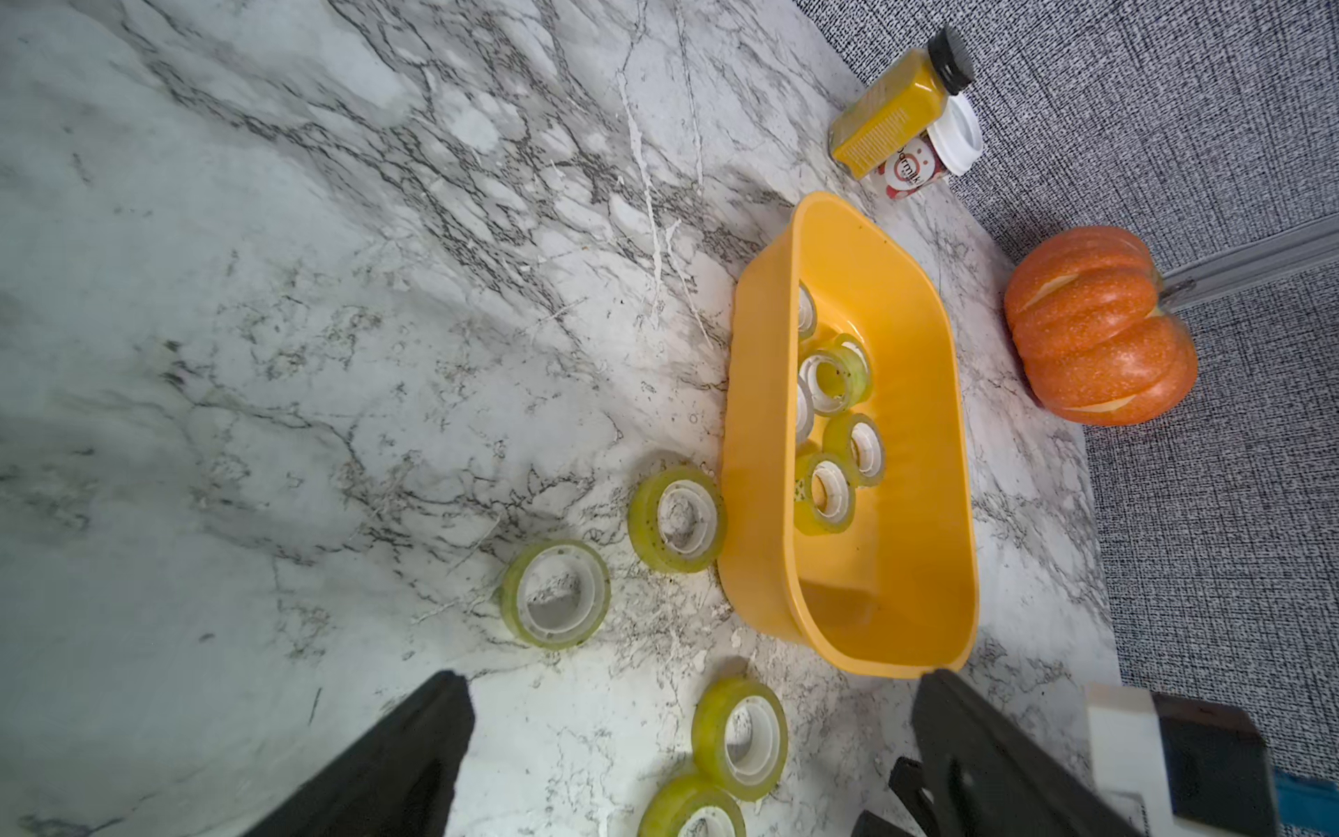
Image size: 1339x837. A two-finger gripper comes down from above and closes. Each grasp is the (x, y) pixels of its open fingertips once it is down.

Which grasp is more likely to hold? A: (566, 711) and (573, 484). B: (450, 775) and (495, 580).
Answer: A

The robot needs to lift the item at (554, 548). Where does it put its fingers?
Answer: [[534, 678], [565, 513]]

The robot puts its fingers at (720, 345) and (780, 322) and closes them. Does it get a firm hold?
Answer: No

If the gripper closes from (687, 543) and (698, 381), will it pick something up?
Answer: No

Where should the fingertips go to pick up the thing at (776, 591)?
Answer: [[799, 435], [803, 556]]

